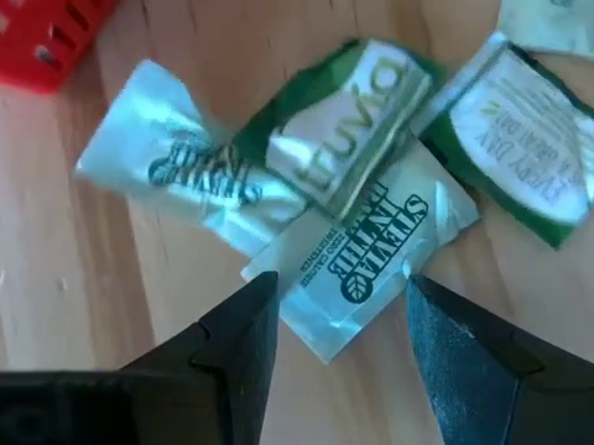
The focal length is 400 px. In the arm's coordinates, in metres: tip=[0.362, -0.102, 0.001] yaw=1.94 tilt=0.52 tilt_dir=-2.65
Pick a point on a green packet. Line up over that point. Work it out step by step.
Green packet: pixel (520, 140)
Spot straight below the gripper: (349, 296)
Gap right in the image: about 0.046 m
Gap up in the image: about 0.042 m
Image right, in the arm's axes = (cos(yaw), sin(yaw)) = (cos(1.94), sin(1.94)) = (-0.361, 0.933)
Image up, in the arm's axes = (-sin(yaw), cos(yaw)) = (-0.933, -0.361)
Move = gap right * image right + gap up * image up = 0.046 * (-0.361, 0.933) + 0.042 * (-0.933, -0.361) = (-0.056, 0.028) m
New position = tip + move = (0.362, -0.102) + (-0.056, 0.028) = (0.306, -0.074) m
Length of the move = sqrt((-0.056)^2 + 0.028^2) = 0.063 m
Lined up to begin with (within 0.02 m)? 0.063 >= 0.02, so no
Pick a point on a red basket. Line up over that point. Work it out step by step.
Red basket: pixel (16, 41)
Spot straight below the gripper: (349, 296)
Gap right in the image: about -0.085 m
Gap up in the image: about 0.064 m
Image right, in the arm's axes = (cos(yaw), sin(yaw)) = (cos(1.94), sin(1.94)) = (-0.361, 0.933)
Image up, in the arm's axes = (-sin(yaw), cos(yaw)) = (-0.933, -0.361)
Move = gap right * image right + gap up * image up = -0.085 * (-0.361, 0.933) + 0.064 * (-0.933, -0.361) = (-0.029, -0.102) m
New position = tip + move = (0.362, -0.102) + (-0.029, -0.102) = (0.333, -0.204) m
Length of the move = sqrt((-0.029)^2 + (-0.102)^2) = 0.106 m
Lined up to begin with (within 0.02 m)? 0.106 >= 0.02, so no
